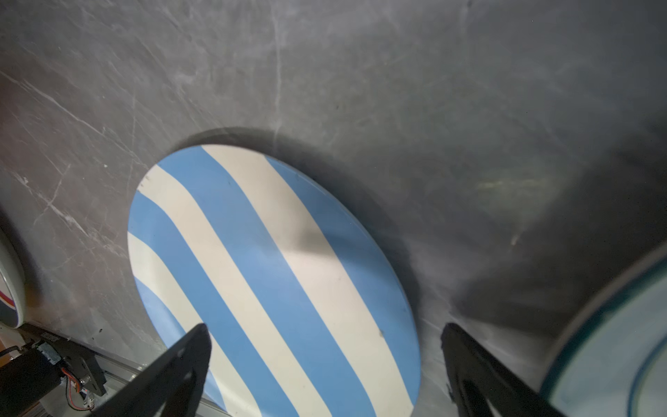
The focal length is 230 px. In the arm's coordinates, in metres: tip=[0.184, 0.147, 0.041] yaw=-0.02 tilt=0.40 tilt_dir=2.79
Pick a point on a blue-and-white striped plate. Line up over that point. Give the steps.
Blue-and-white striped plate: pixel (253, 256)
Spot straight below the gripper: (347, 294)
Gap right in the image ~ -0.055 m
Gap up in the image ~ 0.008 m
Image right, in the arm's axes = (cos(yaw), sin(yaw)) = (cos(-0.02), sin(-0.02)) = (1.000, -0.020)
Image up, in the arm's axes = (-sin(yaw), cos(yaw)) = (0.020, 1.000)
Move = gap right * image right + gap up * image up = -0.055 * (1.000, -0.020) + 0.008 * (0.020, 1.000) = (-0.055, 0.009) m
Goal = tip + move = (0.184, 0.147) + (-0.055, 0.009) = (0.129, 0.156) m
Length of the move = sqrt((-0.055)**2 + 0.009**2) = 0.056 m
Lined up before moving (within 0.02 m)? 0.056 >= 0.02, so no
